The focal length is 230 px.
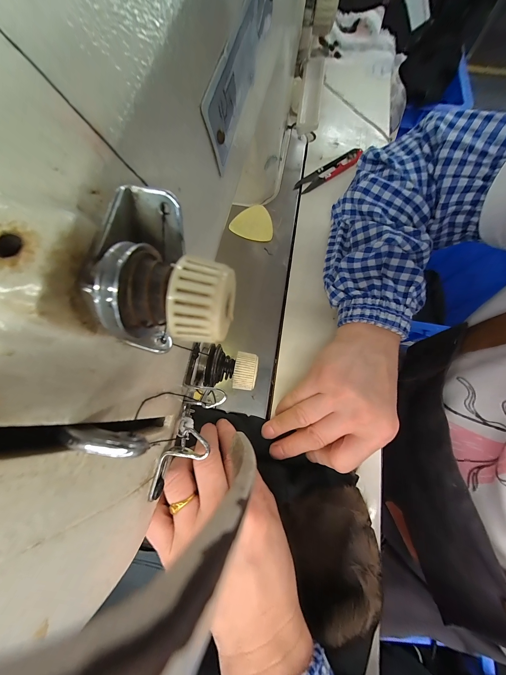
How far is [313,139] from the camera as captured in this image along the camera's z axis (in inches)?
13.35

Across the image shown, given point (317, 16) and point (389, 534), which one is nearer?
point (317, 16)

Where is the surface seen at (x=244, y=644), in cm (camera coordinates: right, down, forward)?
(-0.5, 17.9, 13.6)

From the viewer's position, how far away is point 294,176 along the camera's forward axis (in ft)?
1.05

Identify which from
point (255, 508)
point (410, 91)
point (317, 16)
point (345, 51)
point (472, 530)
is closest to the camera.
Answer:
point (255, 508)

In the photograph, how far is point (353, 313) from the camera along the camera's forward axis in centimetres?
21.3

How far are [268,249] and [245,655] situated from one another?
1.084 ft

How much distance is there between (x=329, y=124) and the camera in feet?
1.16

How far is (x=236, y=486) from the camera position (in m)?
0.16

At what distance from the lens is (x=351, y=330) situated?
0.21 metres

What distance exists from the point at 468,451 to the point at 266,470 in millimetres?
184

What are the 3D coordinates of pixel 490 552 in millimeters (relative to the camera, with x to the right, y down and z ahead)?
(168, 151, 164)

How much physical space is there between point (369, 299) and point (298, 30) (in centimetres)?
27.5

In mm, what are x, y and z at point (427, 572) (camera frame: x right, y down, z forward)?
(172, 231, 229)

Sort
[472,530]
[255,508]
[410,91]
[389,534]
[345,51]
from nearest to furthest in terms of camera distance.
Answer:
1. [255,508]
2. [472,530]
3. [389,534]
4. [345,51]
5. [410,91]

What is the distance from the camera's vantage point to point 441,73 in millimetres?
477

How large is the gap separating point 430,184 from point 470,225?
0.177 feet

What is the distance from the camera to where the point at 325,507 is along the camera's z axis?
7.56 inches

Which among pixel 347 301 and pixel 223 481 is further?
pixel 347 301

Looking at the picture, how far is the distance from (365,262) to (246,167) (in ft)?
0.56

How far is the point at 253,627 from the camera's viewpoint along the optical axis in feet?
0.45

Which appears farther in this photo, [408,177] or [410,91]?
[410,91]

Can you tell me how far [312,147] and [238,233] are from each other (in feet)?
0.60
